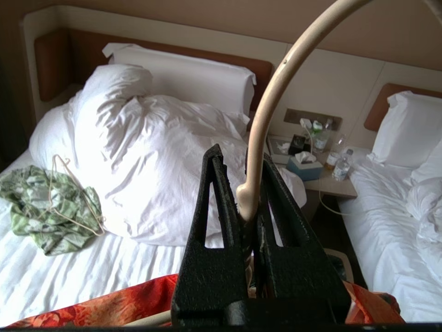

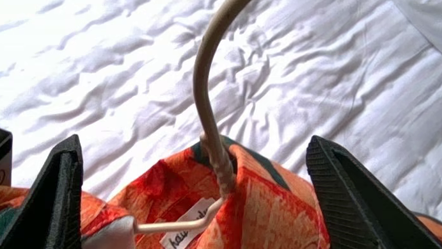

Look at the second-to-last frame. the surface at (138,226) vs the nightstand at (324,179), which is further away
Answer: the nightstand at (324,179)
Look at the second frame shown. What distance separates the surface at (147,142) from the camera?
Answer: ~586mm
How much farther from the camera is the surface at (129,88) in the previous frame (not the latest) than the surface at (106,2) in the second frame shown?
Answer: 439mm
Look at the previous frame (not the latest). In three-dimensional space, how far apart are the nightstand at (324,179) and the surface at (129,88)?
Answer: ~1153mm
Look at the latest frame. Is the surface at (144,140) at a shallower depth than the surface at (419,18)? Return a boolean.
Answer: true
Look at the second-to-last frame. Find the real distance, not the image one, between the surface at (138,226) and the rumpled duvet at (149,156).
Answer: ~241mm
